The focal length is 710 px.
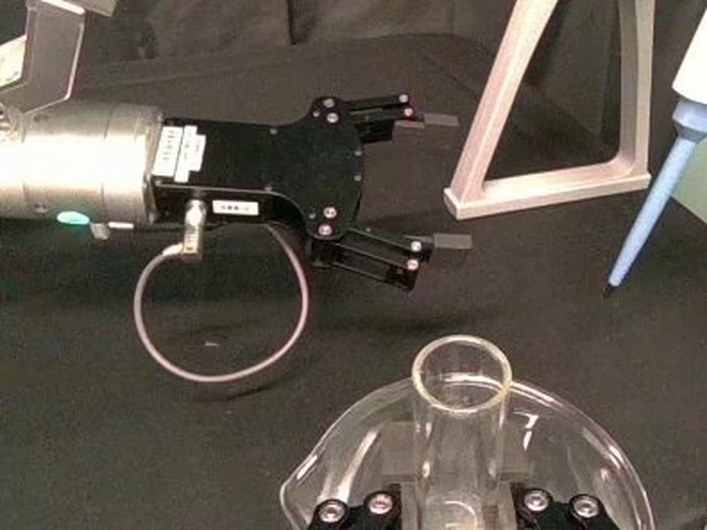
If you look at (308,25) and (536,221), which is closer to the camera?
(536,221)

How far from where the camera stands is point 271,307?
0.42m

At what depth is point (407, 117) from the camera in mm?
365

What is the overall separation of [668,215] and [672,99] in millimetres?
344

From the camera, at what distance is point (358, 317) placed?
0.42 m

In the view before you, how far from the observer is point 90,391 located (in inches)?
14.79

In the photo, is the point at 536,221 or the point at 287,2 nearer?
the point at 536,221

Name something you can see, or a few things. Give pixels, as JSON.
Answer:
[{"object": "beaker", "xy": [348, 457]}, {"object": "test tube", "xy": [460, 407]}]

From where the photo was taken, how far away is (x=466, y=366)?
142mm

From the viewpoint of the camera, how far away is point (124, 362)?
39.1 centimetres

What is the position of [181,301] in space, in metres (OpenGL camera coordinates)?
(-0.101, -0.021, -0.427)

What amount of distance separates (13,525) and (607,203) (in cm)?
42.5

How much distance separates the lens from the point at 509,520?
14.0 cm

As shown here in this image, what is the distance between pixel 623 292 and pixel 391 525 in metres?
0.34

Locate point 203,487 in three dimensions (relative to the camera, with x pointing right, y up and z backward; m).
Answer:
(-0.068, -0.101, -0.332)

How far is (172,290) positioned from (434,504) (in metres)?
0.32

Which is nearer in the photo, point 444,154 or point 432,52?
point 444,154

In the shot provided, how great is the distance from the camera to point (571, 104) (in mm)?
836
